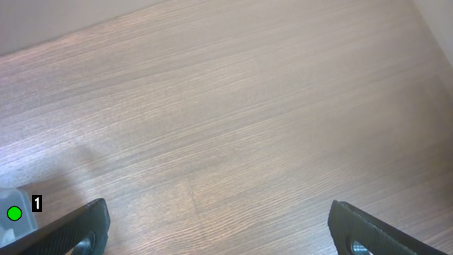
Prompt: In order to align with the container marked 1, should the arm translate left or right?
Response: left

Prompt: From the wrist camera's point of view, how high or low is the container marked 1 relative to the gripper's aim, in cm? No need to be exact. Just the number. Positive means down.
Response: +17

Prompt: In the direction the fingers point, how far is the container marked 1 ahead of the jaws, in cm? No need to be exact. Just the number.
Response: 16

